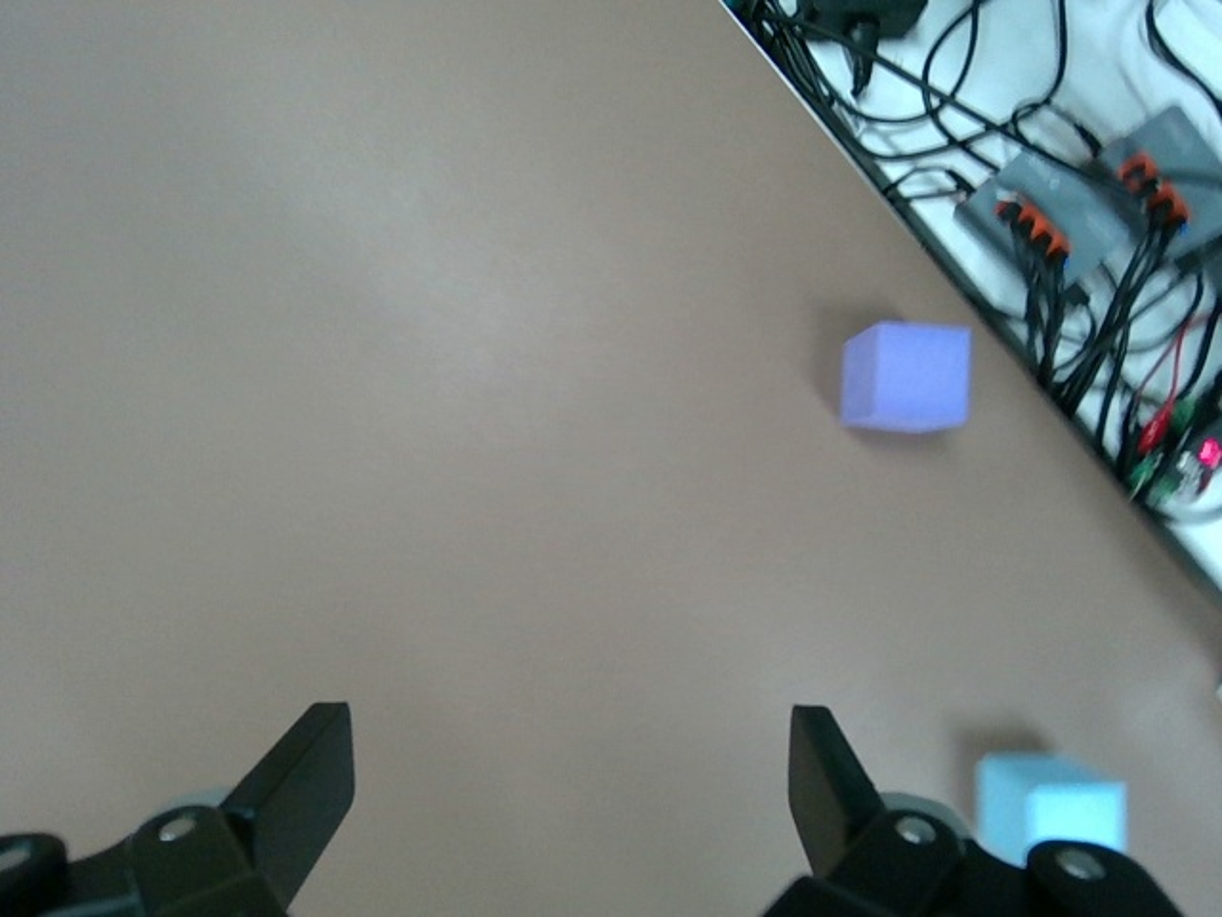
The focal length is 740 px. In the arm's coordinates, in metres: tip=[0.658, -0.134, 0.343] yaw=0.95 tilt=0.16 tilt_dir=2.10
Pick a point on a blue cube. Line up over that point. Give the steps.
Blue cube: at (1037, 797)
Spot straight below the gripper: (570, 586)
Offset right in the image: about 0.293 m
Offset up in the image: about -0.135 m
Image right, in the arm's axes = (cos(yaw), sin(yaw)) = (cos(0.95), sin(0.95)) = (0.582, 0.813)
Image up, in the arm's axes = (-sin(yaw), cos(yaw)) = (-0.813, 0.582)
Move = offset right * image right + offset up * image up = 0.293 * (0.582, 0.813) + (-0.135) * (-0.813, 0.582) = (0.280, 0.160) m
Goal = tip + move = (0.658, -0.134) + (0.280, 0.160) = (0.938, 0.026) m
Length of the move = sqrt(0.280^2 + 0.160^2) = 0.322 m
Lined up before the move (within 0.02 m)? 0.322 >= 0.02, so no
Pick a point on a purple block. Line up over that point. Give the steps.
Purple block: at (905, 371)
Spot straight below the gripper: (570, 586)
Offset right in the image: about 0.213 m
Offset up in the image: about 0.136 m
Image right, in the arm's axes = (cos(yaw), sin(yaw)) = (cos(0.95), sin(0.95)) = (0.582, 0.813)
Image up, in the arm's axes = (-sin(yaw), cos(yaw)) = (-0.813, 0.582)
Move = offset right * image right + offset up * image up = 0.213 * (0.582, 0.813) + 0.136 * (-0.813, 0.582) = (0.013, 0.252) m
Goal = tip + move = (0.658, -0.134) + (0.013, 0.252) = (0.671, 0.118) m
Length of the move = sqrt(0.013^2 + 0.252^2) = 0.252 m
Lined up before the move (within 0.02 m)? 0.252 >= 0.02, so no
